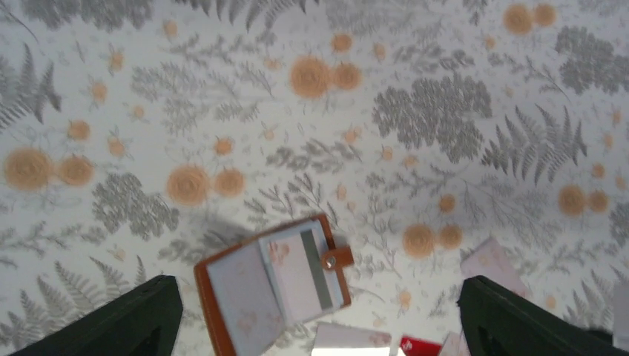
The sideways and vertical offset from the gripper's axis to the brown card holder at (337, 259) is 17 mm right and 144 mm down.
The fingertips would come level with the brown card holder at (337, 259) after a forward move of 192 mm.
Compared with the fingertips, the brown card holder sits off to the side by 17 mm right.
